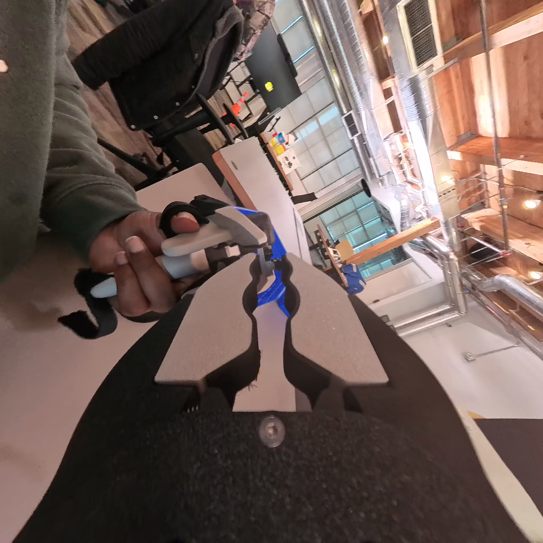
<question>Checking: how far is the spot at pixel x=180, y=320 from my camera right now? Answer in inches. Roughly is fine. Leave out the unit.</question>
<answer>3</answer>
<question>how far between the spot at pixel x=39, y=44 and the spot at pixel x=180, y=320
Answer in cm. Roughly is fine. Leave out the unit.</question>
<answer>20</answer>
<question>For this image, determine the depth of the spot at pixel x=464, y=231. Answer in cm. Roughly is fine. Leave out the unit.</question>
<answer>404</answer>
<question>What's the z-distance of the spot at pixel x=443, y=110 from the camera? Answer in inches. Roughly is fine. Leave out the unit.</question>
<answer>136</answer>
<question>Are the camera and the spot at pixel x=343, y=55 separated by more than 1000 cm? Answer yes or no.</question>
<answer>no</answer>
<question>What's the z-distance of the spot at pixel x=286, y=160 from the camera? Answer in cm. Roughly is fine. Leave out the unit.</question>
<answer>294</answer>
